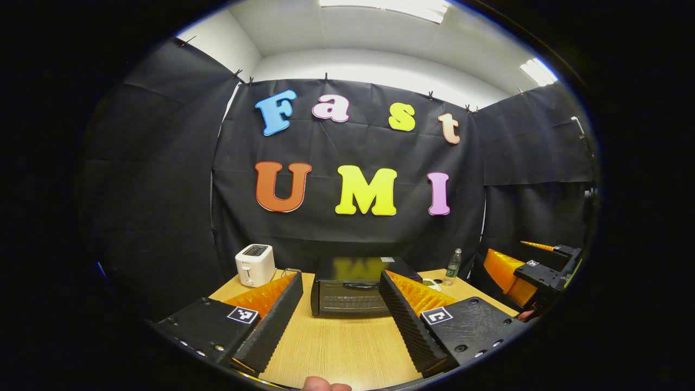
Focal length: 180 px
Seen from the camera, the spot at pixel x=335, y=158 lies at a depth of 96.1 centimeters.
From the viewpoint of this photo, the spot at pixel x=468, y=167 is 99.0 centimeters away.
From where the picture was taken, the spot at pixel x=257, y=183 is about 87.4 centimeters away.
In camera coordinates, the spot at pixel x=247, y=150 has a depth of 85.3 centimeters.
